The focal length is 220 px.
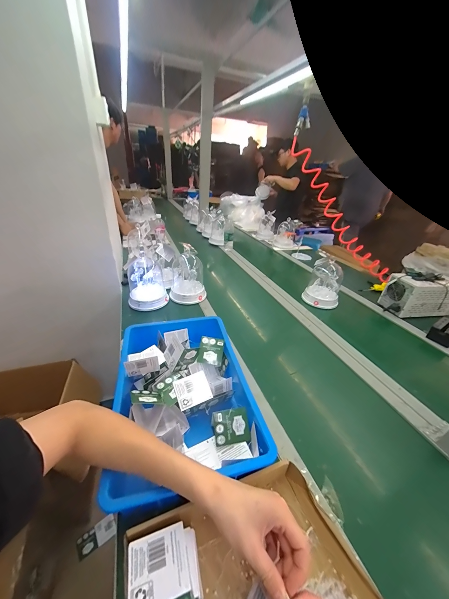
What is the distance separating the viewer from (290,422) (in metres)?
0.525

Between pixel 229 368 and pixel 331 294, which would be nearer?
pixel 229 368

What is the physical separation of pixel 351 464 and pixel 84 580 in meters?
0.987

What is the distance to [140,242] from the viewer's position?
125.5cm

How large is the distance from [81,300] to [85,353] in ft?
0.856

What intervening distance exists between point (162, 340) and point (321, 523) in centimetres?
48.7

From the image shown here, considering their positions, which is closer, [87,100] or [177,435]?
[177,435]

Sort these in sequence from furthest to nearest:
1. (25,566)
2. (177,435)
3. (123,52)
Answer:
(123,52)
(25,566)
(177,435)

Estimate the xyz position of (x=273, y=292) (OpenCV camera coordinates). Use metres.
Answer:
(0.245, -0.037, 1.111)

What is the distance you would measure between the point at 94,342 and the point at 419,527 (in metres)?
1.318

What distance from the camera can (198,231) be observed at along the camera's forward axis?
1933 millimetres

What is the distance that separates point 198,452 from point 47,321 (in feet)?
3.105

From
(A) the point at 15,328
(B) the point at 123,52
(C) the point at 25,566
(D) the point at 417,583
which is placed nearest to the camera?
(D) the point at 417,583

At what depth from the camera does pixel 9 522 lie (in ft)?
0.753

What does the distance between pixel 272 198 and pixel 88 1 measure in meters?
2.006

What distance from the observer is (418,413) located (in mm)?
551

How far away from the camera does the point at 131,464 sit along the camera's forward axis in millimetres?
315

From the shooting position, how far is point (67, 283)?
96.5cm

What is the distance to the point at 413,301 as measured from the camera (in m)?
0.883

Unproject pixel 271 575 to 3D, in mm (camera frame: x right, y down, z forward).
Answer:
(51, 301, 243)

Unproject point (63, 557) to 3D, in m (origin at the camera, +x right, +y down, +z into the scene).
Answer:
(-0.564, 0.907, 0.786)

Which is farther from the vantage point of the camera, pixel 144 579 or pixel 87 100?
pixel 87 100

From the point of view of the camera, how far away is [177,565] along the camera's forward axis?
0.912 feet
